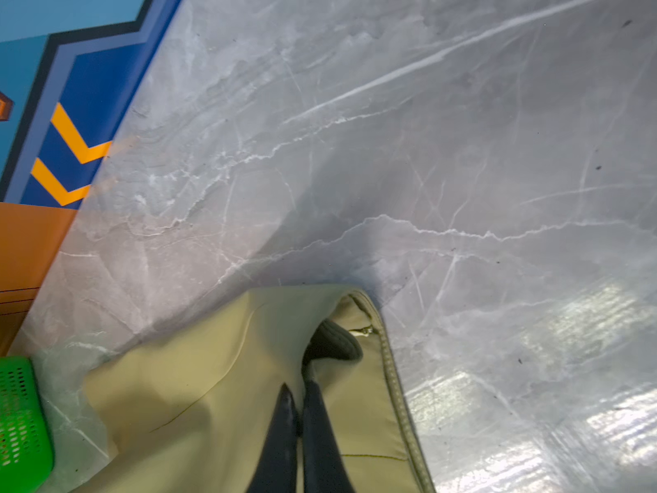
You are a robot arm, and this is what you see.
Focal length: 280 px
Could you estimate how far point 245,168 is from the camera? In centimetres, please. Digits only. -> 24.7
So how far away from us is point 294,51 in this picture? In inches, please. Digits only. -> 8.9
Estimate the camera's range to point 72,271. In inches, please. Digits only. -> 15.1
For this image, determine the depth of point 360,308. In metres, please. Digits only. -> 0.200
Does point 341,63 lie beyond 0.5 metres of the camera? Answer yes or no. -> no
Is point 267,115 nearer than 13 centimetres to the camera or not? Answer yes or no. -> no
